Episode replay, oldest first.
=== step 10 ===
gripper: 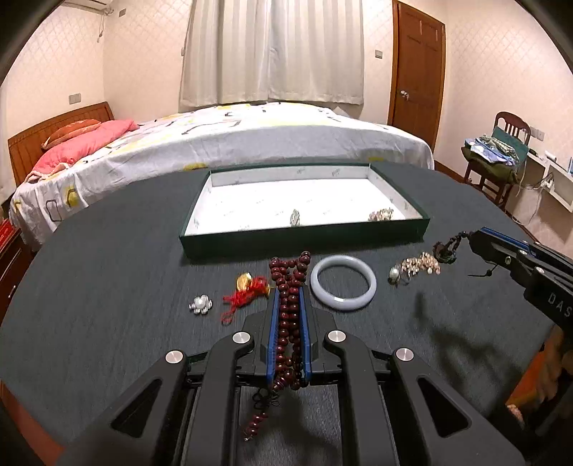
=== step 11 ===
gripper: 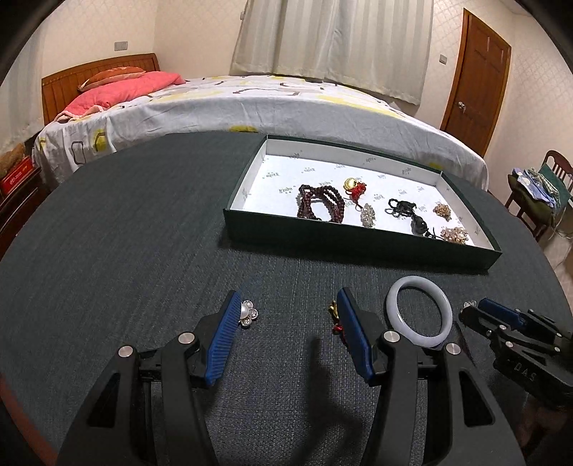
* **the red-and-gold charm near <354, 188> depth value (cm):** 27.2
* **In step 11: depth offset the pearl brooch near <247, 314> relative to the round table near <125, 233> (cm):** -4.8
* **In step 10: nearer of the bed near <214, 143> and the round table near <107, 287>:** round table
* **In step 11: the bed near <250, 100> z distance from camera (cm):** 49.2
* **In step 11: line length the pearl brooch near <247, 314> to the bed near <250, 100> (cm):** 55.0
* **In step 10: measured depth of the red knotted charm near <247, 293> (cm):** 20.4
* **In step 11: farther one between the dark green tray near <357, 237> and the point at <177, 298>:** dark green tray near <357, 237>
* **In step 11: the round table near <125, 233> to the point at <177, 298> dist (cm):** 11.5
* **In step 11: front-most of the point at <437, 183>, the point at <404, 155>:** point at <437, 183>
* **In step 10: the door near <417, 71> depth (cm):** 152.5
